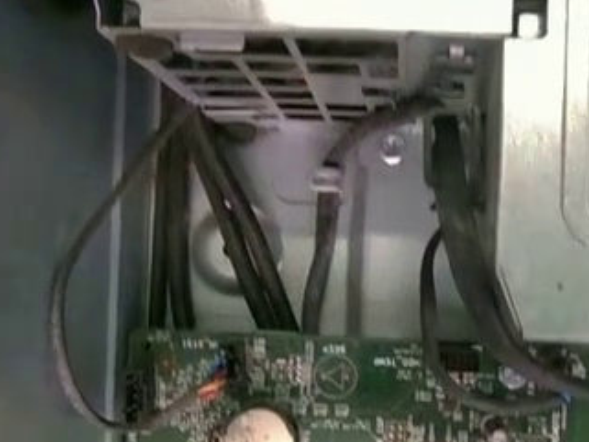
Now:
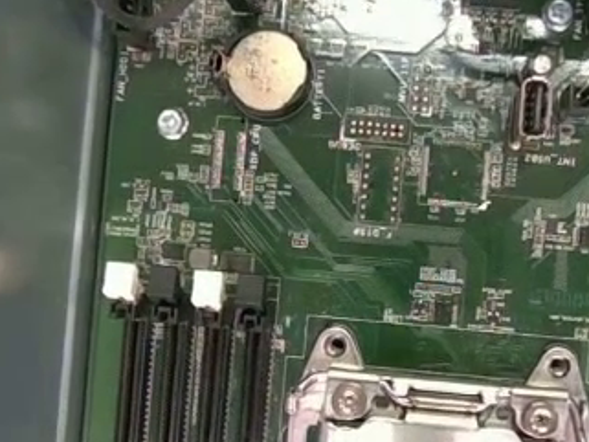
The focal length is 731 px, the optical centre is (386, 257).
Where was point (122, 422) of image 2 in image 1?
out of view
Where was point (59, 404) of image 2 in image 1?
out of view
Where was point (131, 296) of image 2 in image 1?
out of view
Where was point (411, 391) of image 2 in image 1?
out of view
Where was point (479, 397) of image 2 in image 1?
out of view
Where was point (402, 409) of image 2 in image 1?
out of view
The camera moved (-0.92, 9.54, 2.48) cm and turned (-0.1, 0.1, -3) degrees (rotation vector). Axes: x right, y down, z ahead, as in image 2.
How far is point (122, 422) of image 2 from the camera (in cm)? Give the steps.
In image 1: out of view, so can't triangulate
Estimated depth ≈ 18.0 cm
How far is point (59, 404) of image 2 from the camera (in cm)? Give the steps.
In image 1: out of view, so can't triangulate
Estimated depth ≈ 17.7 cm
